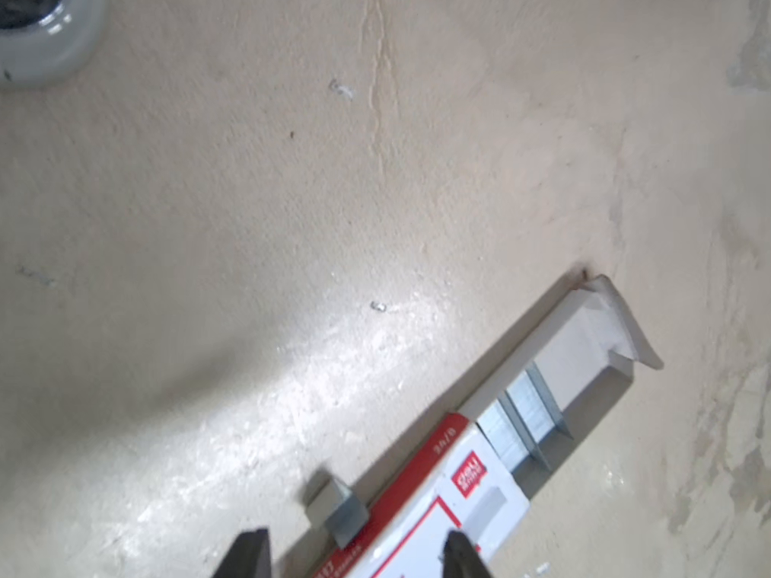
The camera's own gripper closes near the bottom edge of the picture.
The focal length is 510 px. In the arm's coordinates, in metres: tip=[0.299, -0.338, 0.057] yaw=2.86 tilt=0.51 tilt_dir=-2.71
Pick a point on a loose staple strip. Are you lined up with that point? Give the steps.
Loose staple strip: pixel (336, 509)
Spot straight below the gripper: (280, 451)
Error right in the image ~ 0.016 m
Error up in the image ~ -0.018 m
Image right, in the arm's axes = (cos(yaw), sin(yaw)) = (cos(2.86), sin(2.86)) = (-0.961, 0.278)
Image up, in the arm's axes = (-sin(yaw), cos(yaw)) = (-0.278, -0.961)
Move = error right * image right + error up * image up = 0.016 * (-0.961, 0.278) + (-0.018) * (-0.278, -0.961) = (-0.010, 0.022) m
Goal = tip + move = (0.299, -0.338) + (-0.010, 0.022) = (0.289, -0.316) m
Distance to move = sqrt((-0.010)**2 + 0.022**2) = 0.024 m
Lined up (within 0.02 m)? 0.024 >= 0.02, so no
